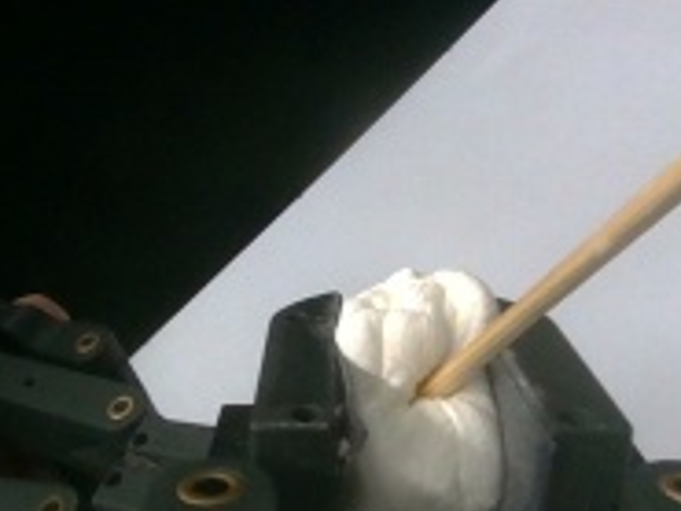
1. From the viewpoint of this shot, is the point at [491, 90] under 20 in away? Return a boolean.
True
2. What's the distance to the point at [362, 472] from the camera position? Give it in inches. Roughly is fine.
3 in.
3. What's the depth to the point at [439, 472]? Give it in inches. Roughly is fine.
3 in.
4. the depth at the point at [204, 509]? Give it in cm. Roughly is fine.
7 cm.
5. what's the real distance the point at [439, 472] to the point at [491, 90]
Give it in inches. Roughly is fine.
14 in.
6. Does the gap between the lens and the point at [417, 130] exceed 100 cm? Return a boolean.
False
